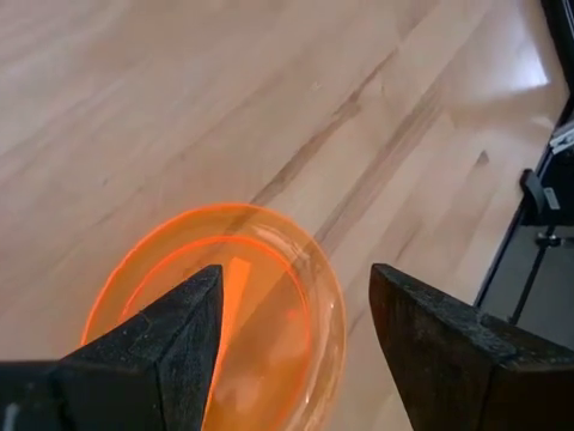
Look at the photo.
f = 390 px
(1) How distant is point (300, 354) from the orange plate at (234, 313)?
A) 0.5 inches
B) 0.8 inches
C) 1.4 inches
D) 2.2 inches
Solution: D
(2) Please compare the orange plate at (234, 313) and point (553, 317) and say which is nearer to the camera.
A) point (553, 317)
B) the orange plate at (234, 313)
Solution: B
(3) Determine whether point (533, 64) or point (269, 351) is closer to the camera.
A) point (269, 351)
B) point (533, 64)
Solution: A
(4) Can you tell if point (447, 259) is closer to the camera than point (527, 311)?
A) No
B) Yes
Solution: B
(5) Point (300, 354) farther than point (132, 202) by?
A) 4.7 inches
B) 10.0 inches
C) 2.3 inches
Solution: C
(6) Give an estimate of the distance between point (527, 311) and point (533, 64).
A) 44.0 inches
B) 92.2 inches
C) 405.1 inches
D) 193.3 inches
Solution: B
